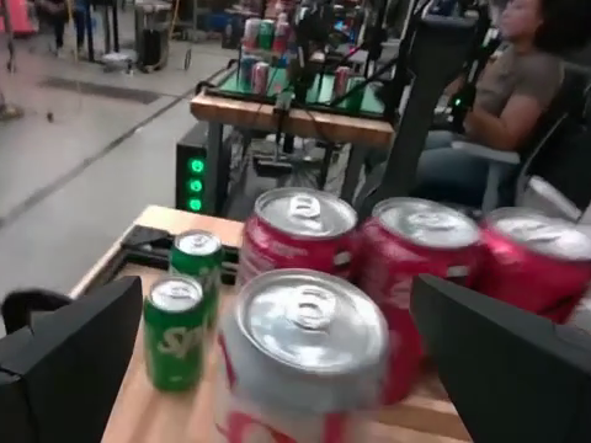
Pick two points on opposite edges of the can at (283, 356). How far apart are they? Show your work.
Physical span: about 5.7 cm
Edges: (223, 356), (388, 356)
Span in the image = 388 - 223 = 165 px
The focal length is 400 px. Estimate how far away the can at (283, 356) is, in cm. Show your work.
Depth = focal length * physical span / span in the image = 400 * 5.7 / 165 = 13.8 cm
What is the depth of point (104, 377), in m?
0.08
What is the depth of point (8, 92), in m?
4.18
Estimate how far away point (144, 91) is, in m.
4.78
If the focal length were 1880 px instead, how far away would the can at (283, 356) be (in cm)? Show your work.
Depth = focal length * physical span / span in the image = 1880 * 5.7 / 165 = 64.9 cm
